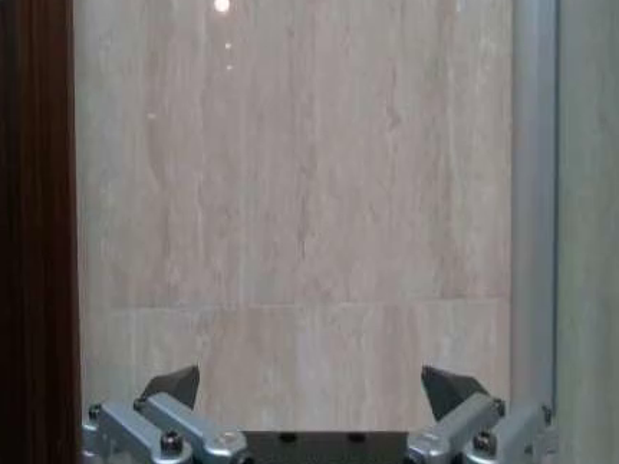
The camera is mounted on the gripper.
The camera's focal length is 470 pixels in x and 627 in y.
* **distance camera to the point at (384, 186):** 57 centimetres
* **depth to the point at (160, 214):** 53 centimetres
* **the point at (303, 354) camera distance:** 56 centimetres
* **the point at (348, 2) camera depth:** 55 centimetres
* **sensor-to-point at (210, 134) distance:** 53 centimetres
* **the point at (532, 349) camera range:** 57 centimetres
